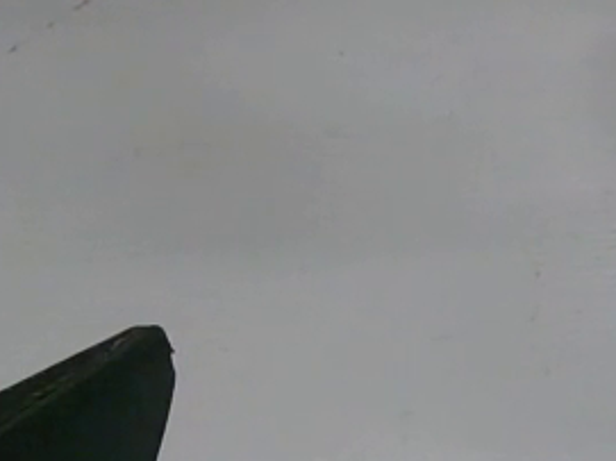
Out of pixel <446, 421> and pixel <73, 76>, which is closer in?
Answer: Pixel <446, 421>.
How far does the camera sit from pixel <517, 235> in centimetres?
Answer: 37.6 cm.
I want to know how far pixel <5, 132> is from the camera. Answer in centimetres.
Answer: 44.7 cm.
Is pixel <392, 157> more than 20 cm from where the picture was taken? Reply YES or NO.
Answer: YES.
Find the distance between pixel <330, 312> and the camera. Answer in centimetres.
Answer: 38.9 cm.
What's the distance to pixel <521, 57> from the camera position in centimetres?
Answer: 39.5 cm.
